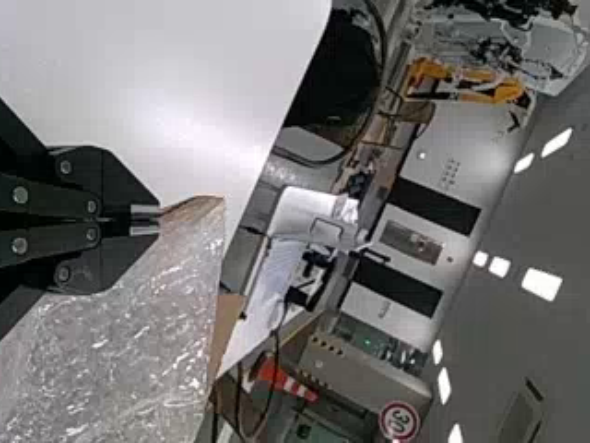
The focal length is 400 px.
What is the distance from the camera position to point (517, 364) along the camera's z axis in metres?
4.356

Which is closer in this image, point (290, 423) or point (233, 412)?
point (233, 412)

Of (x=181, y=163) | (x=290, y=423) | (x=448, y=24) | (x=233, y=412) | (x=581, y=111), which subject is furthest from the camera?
(x=290, y=423)

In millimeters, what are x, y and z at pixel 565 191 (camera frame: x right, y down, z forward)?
(3734, -423, 5253)

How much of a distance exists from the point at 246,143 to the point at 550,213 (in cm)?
614.7

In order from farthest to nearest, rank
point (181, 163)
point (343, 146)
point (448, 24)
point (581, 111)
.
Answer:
point (581, 111), point (448, 24), point (343, 146), point (181, 163)

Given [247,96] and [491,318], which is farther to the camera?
[491,318]

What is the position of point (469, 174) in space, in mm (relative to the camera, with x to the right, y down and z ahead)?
(4225, -1143, 9390)

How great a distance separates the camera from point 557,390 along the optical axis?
10.723ft

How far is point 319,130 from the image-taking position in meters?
1.403

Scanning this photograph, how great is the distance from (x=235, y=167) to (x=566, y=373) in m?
3.892

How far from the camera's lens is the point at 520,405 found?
12.521 feet

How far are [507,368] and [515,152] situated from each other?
6167 mm

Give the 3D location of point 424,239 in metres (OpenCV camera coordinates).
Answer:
(3.225, 0.431, 9.691)

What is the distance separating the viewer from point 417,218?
974.9 cm

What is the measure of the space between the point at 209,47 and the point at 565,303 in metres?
4.567

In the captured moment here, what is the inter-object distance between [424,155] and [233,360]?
937.8 cm

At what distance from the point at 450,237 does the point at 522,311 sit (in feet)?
15.565

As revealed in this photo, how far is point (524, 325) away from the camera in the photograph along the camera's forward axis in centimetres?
465.1

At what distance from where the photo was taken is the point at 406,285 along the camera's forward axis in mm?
9810

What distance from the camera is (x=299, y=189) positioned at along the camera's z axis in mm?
1176

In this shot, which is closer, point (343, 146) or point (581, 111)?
point (343, 146)

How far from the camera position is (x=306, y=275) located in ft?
4.712
